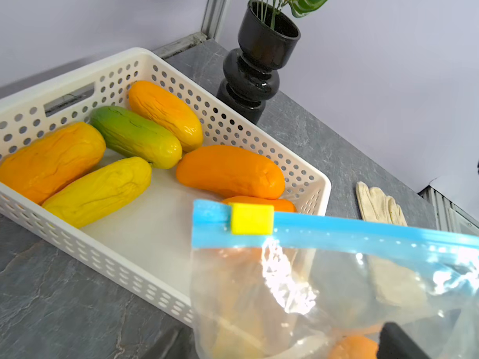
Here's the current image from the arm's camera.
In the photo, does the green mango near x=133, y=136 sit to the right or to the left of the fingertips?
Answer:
Left.
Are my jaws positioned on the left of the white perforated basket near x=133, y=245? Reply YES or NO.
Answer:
NO.
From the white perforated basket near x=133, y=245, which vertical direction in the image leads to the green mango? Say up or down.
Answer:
Up.
